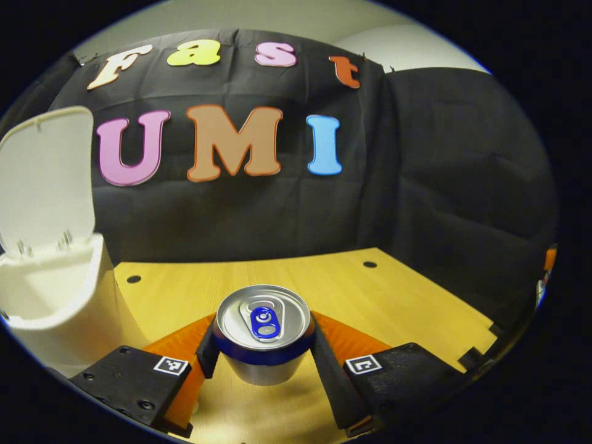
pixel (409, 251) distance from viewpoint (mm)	816
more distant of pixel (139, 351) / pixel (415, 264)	pixel (415, 264)
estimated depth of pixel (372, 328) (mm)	362
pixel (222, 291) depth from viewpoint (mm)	463
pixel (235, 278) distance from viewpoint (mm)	542
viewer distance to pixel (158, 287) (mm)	423
